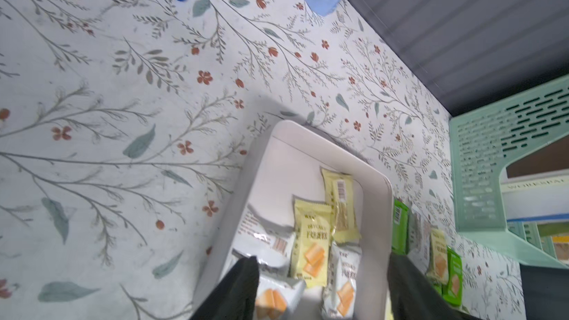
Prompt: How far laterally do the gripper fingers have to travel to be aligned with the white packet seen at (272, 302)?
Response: left by 43 mm

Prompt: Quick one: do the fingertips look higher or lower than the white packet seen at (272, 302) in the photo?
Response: higher

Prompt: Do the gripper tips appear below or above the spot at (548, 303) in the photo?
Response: above

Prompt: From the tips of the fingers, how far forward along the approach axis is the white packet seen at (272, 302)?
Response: around 64 mm

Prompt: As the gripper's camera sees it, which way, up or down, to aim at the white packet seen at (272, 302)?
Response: down

